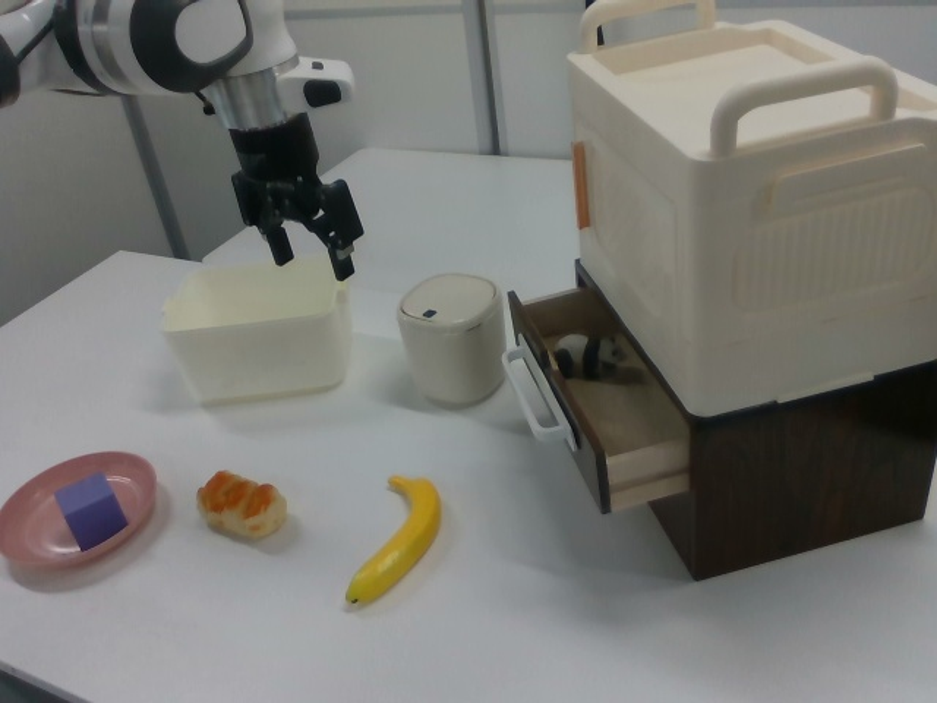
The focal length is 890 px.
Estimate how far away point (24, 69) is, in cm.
70.6
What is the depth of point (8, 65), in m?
0.693
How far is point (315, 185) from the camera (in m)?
0.851
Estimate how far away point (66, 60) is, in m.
0.721
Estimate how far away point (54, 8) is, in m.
0.711
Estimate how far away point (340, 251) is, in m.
0.869
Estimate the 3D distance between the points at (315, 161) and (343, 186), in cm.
3.9
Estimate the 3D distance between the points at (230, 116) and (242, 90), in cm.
3.0
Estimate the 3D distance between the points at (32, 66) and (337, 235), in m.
0.287
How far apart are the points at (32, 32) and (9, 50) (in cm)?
2.9
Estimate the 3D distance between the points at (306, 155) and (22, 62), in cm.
24.4
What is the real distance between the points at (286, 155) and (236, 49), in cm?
11.9
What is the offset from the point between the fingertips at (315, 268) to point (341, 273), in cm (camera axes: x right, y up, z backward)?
3.3, -0.8, 3.7
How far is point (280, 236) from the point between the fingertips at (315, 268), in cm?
5.3
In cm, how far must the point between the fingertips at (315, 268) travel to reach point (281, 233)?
5.4
